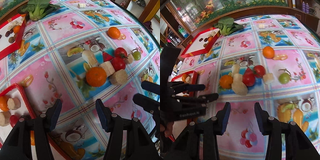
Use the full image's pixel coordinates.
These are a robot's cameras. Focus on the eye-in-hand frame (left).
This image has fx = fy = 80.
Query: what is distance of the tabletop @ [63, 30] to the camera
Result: The depth is 0.175 meters.
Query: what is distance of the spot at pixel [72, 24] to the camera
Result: The depth is 0.183 meters.
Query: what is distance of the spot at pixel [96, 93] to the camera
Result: The depth is 0.145 meters.
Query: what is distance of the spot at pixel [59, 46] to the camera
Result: The depth is 0.162 meters.
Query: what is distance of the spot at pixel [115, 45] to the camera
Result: The depth is 0.175 meters.
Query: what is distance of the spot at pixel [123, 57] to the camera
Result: The depth is 0.138 meters.
